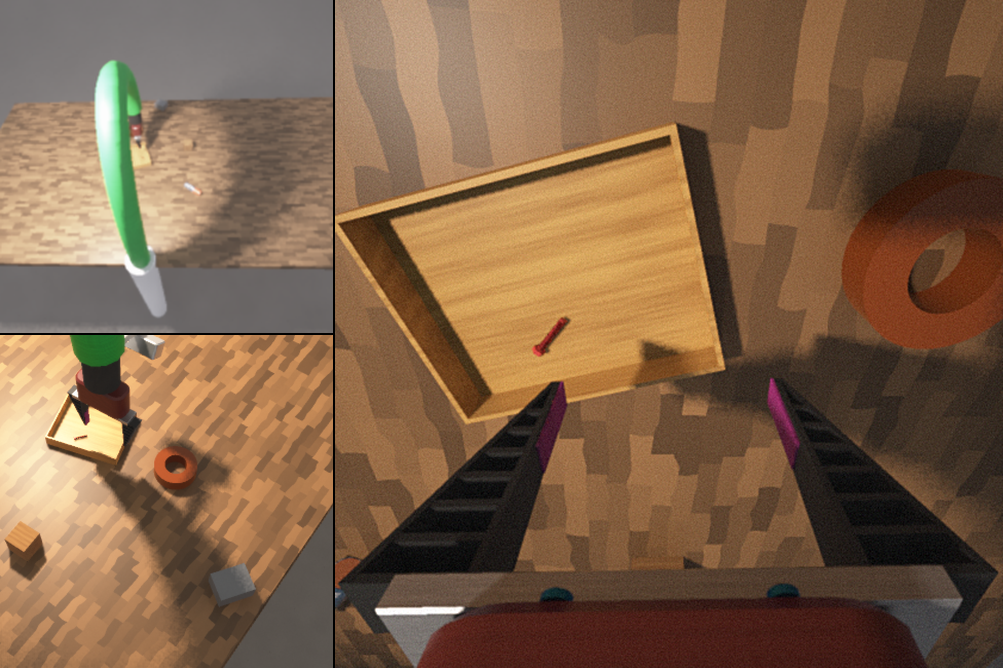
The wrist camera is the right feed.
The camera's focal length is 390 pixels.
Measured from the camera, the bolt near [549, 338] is 0.159 meters away.
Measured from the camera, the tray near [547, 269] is 0.148 meters away.
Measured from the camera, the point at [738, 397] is 0.187 meters away.
